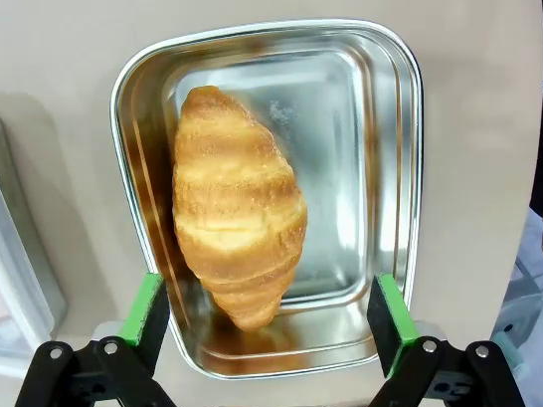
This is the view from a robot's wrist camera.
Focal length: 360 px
Q: Compared with the spot now at the image centre, does the open steel container near (386, 185) slip out of the picture later or earlier when the camera turns right?
(1) later (2) earlier
A: 1
Q: Suppose the image is cut down the middle and the two halves trade places. Would the part of the open steel container near (386, 185) then sit in the left-hand half?
(1) yes (2) no
A: 1
